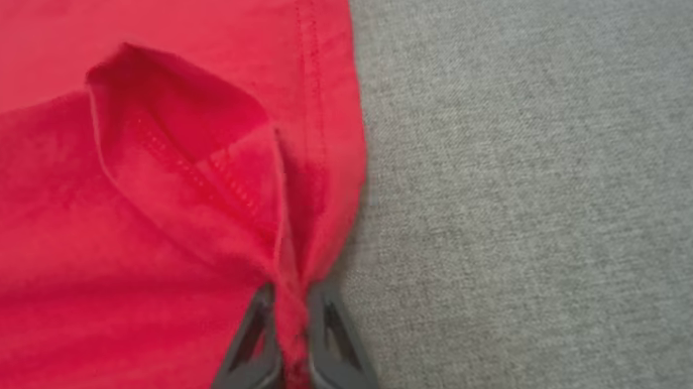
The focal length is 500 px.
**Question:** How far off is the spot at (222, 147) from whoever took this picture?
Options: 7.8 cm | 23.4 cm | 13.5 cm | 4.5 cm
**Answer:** 13.5 cm

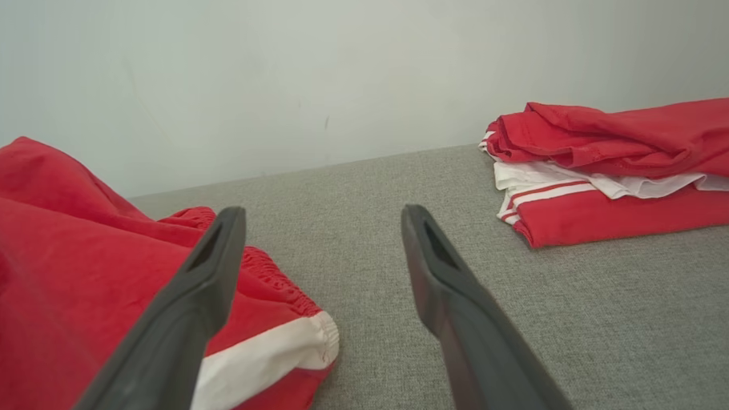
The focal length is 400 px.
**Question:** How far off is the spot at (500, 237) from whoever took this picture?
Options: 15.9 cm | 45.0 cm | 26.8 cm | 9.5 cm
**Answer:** 26.8 cm

